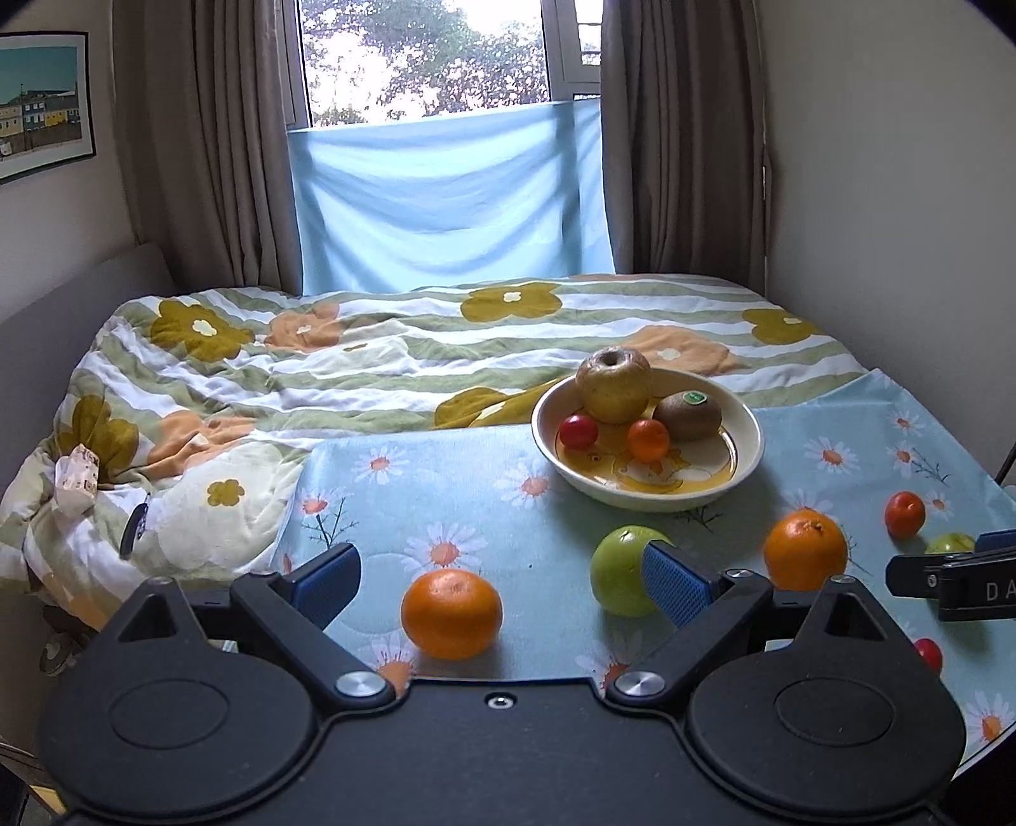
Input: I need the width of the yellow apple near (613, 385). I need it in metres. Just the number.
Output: 0.068
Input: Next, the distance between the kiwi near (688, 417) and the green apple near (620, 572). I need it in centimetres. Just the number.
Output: 18.5
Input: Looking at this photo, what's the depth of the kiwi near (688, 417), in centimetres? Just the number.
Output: 38.2
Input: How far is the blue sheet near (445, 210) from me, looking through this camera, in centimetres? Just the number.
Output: 150.4
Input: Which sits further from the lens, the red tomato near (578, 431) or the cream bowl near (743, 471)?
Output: red tomato
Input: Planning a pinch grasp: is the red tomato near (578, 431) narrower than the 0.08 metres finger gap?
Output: Yes
